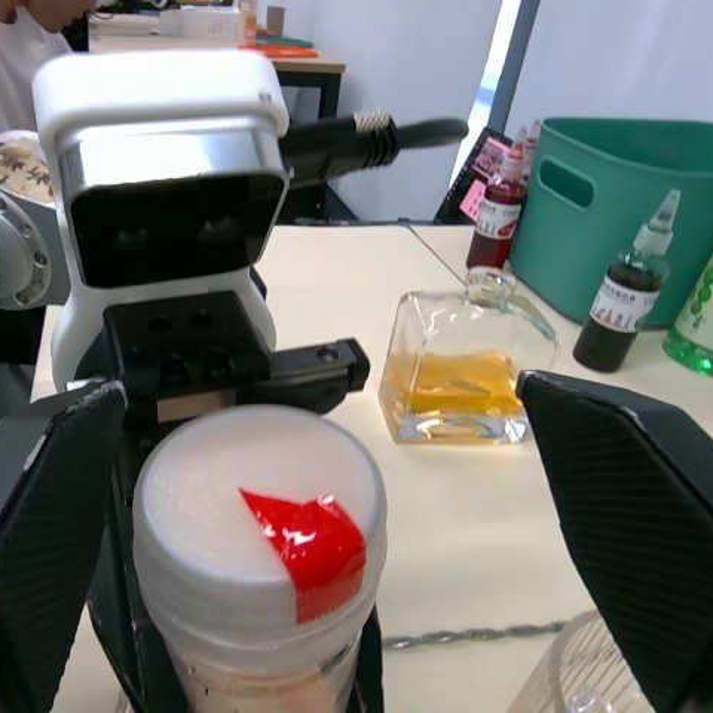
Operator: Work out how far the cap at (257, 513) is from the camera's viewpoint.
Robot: 86 millimetres
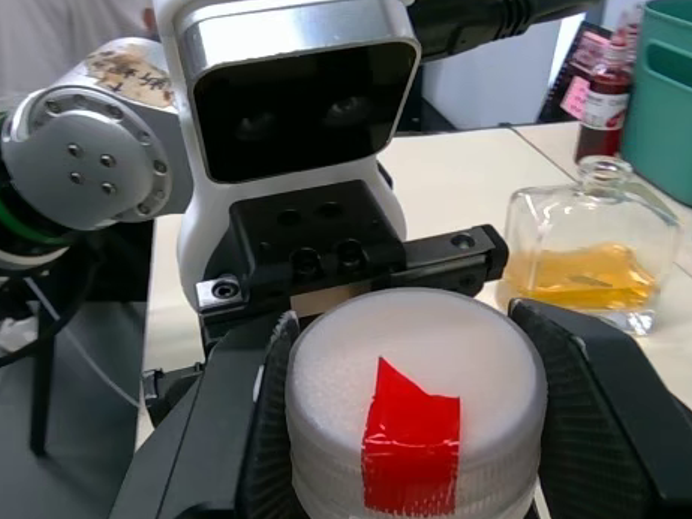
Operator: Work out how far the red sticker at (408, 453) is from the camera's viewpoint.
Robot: 69 millimetres
